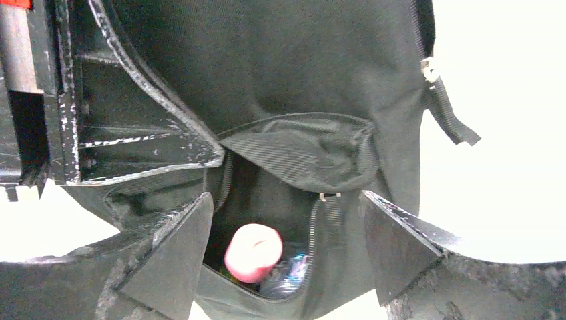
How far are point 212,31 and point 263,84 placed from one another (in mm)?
48

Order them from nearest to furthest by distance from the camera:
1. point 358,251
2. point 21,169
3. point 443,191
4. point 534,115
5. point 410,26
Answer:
point 21,169, point 410,26, point 358,251, point 443,191, point 534,115

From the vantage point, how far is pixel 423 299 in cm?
7.9

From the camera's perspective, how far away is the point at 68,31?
0.348 ft

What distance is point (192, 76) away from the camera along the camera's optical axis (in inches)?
7.97

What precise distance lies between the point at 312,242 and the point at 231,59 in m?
0.14

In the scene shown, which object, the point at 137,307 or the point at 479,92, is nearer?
the point at 137,307

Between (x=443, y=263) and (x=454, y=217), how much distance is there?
30.1cm

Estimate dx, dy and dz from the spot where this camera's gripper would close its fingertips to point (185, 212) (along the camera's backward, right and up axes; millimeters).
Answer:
(37, -38, -1)

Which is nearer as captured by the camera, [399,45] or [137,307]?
[137,307]

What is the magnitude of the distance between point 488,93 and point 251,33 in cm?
41.9

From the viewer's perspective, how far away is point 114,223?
212 millimetres

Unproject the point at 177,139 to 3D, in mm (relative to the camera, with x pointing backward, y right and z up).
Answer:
(-167, -63, 14)

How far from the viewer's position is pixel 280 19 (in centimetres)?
17.3

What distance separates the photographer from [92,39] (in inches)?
4.70

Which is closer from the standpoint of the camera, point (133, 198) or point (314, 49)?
point (314, 49)

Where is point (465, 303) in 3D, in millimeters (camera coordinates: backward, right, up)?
(-61, 38, -30)

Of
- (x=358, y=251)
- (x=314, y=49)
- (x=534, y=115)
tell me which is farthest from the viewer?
(x=534, y=115)

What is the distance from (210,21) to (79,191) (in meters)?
0.16

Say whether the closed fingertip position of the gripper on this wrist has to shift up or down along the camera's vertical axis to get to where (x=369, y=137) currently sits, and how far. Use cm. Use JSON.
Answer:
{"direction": "up", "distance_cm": 3.6}

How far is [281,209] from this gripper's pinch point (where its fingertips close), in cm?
11.2

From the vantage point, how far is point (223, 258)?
25.0 centimetres

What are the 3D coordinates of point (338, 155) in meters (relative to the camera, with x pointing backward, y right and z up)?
(-0.210, 0.038, 0.006)

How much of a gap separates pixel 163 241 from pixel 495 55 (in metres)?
0.58

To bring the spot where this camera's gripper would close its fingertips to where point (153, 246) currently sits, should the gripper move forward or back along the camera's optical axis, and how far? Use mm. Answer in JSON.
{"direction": "back", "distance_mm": 63}

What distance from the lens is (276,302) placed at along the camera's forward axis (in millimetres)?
190

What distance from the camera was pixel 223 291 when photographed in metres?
0.21
